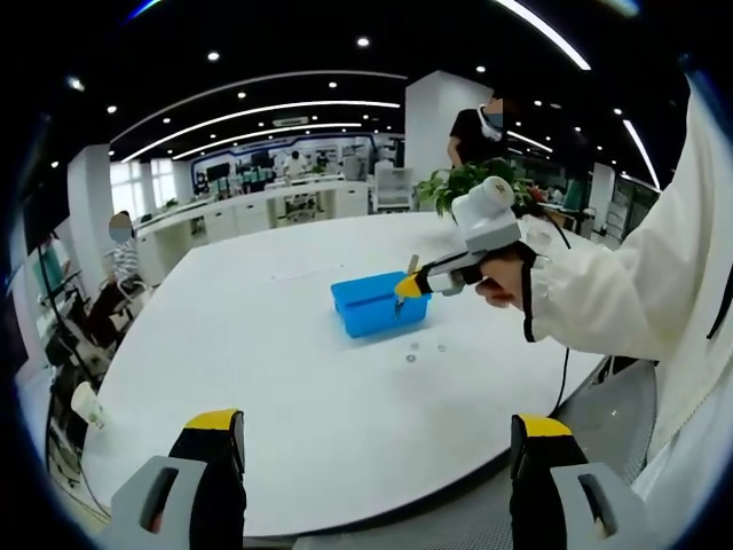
[request] Quick check: how far is pixel (329, 141) from pixel (266, 446) (centimeters)? Round it. Don't use digits.
[reply] Five hundred ninety-three centimetres.
[request] Is pixel (349, 500) nearer the camera than pixel (329, 141), or is it the reverse?
[reply] Pixel (349, 500).
[request] Camera-to-pixel (419, 465) range (centimeters)? Round it. Don't use digits.
[reply] Twenty-three centimetres.
[request] Between pixel (349, 500) and pixel (288, 486), how far is it (centimeters)? Round it. Don't use digits.
[reply] Seven centimetres.
[request] Say the depth of pixel (345, 444). Measure in centimeters. Round it. Don't use digits.
[reply] Twenty-five centimetres.
